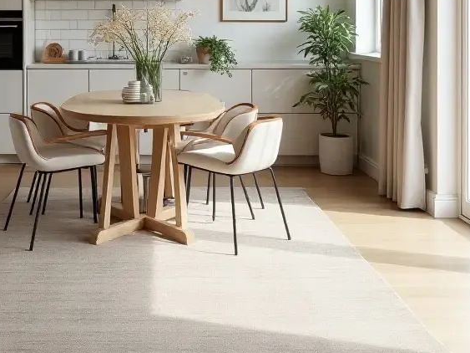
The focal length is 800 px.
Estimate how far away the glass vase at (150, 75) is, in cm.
474.2
